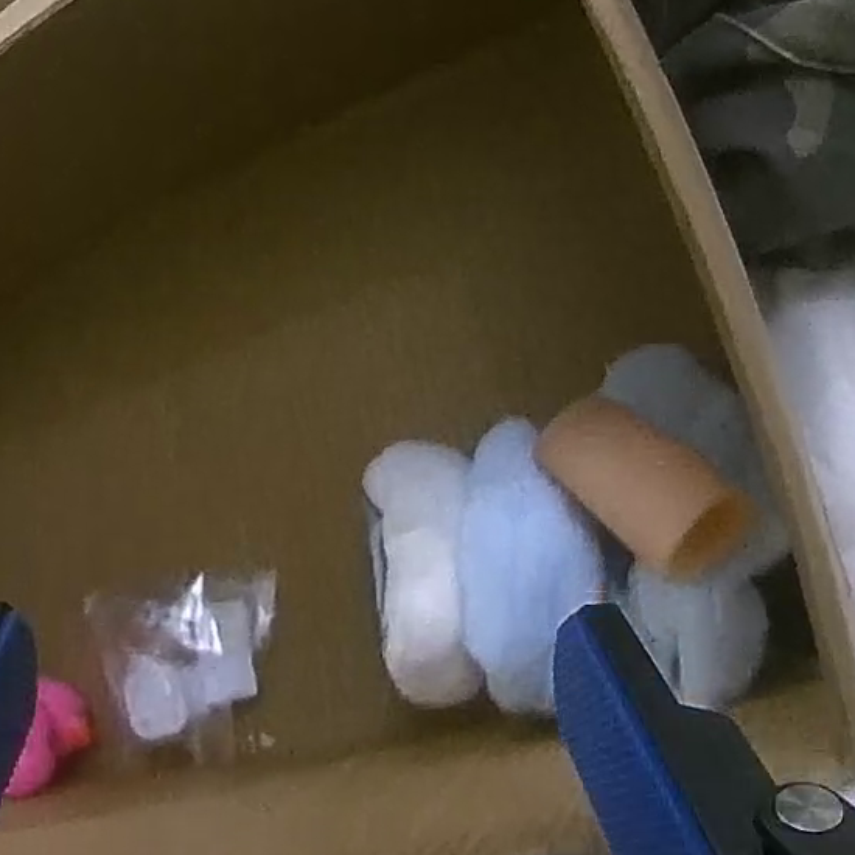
- Stitching this image onto the left end of a panorama, would the tan tube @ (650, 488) sit nearer the stitch line than the far edge?
- Yes
- If I flick the tan tube sideways toward whichever left-or-right border of the image is closest, does it go right or left?
- Right
